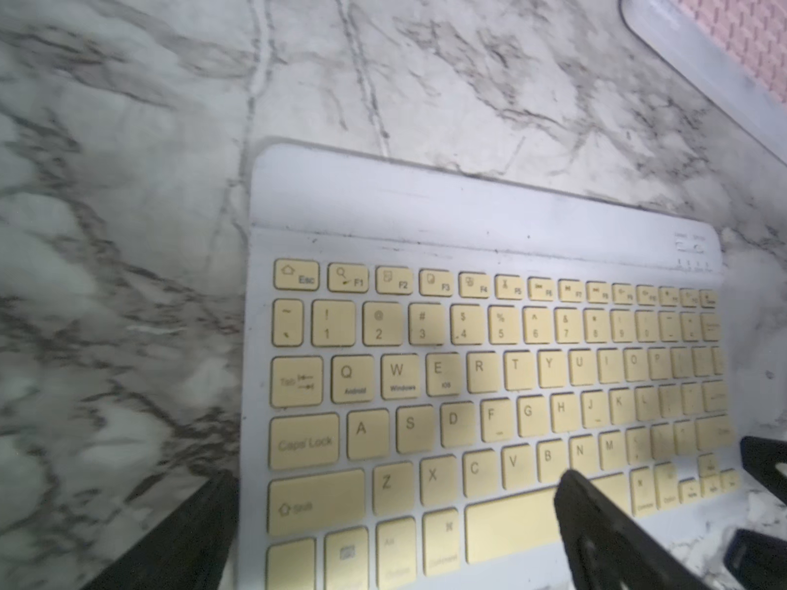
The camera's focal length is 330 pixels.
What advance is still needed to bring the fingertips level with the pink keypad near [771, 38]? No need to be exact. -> 21 centimetres forward.
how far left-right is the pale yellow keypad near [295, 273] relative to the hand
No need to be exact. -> It's 3 centimetres to the left.
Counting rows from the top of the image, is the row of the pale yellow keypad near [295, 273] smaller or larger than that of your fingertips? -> The row number is smaller for the pale yellow keypad near [295, 273].
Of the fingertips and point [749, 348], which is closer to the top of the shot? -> Point [749, 348] is nearer the top of the shot than the fingertips.
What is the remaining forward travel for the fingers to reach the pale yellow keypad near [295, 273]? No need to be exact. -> Something like 3 centimetres.
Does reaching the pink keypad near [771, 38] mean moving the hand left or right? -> Right, no doubt.
